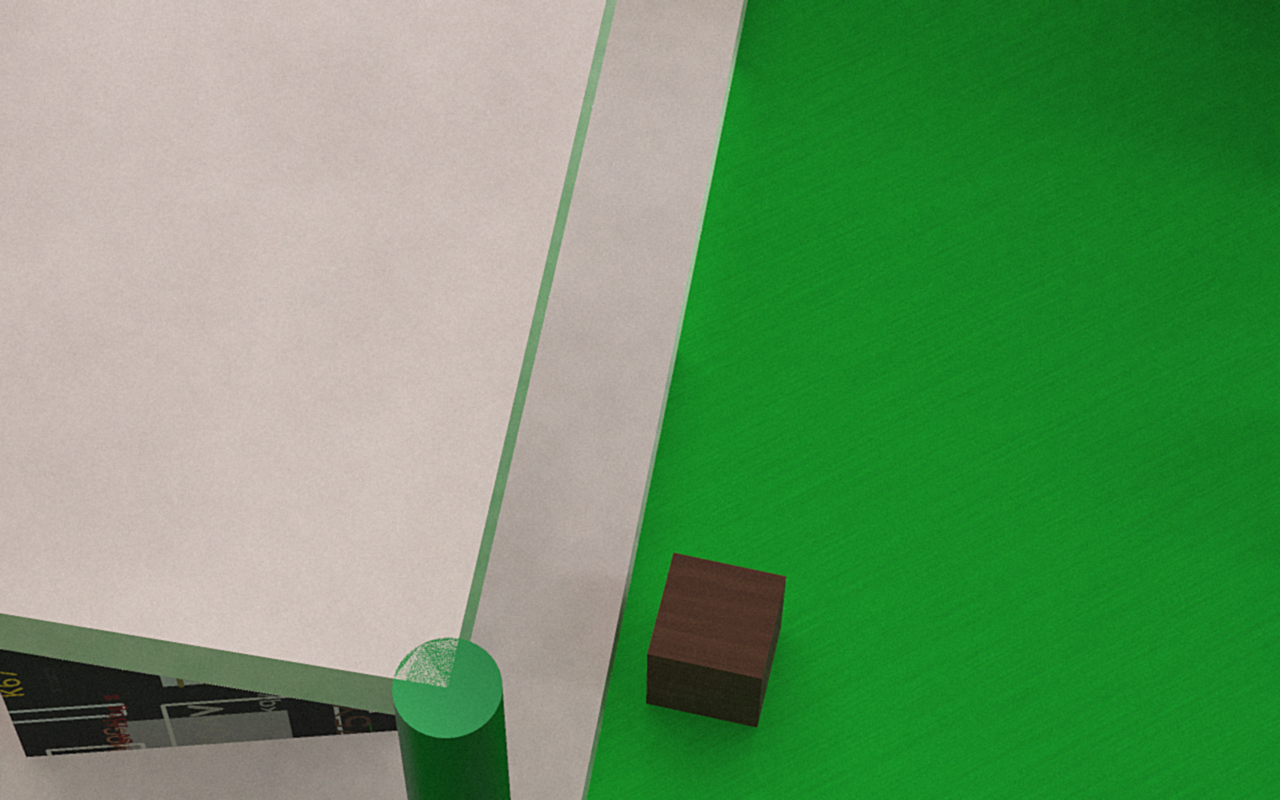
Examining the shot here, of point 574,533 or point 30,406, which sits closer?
point 30,406

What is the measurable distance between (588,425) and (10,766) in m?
0.165

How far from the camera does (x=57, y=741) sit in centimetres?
72.9

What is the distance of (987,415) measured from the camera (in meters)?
0.800

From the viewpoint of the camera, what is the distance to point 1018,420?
80.0 cm

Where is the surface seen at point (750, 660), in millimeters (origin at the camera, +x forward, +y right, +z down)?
(734, 26, 62)

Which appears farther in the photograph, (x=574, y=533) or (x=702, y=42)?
(x=702, y=42)

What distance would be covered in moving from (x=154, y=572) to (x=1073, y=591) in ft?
1.169

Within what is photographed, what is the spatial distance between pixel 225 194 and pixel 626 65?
1.138ft

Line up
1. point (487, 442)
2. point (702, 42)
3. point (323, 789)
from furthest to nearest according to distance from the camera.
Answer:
point (702, 42), point (323, 789), point (487, 442)

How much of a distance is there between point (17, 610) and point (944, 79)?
0.444 m

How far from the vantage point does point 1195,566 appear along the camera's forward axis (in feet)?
2.554

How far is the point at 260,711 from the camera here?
2.373 ft

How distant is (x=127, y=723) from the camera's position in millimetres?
723

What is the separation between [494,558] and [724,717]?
0.069 meters

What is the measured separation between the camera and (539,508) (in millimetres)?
771

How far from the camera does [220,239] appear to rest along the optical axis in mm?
499

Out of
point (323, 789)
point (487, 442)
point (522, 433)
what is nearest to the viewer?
point (487, 442)

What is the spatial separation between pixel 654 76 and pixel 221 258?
0.354 meters

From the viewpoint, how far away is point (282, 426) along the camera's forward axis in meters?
0.482

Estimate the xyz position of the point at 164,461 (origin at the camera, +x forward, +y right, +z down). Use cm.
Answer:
(47.9, -7.3, 0.9)

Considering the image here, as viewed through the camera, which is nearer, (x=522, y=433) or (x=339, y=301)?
(x=339, y=301)

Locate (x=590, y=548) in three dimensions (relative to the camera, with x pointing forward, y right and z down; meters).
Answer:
(0.765, -0.012, 0.037)
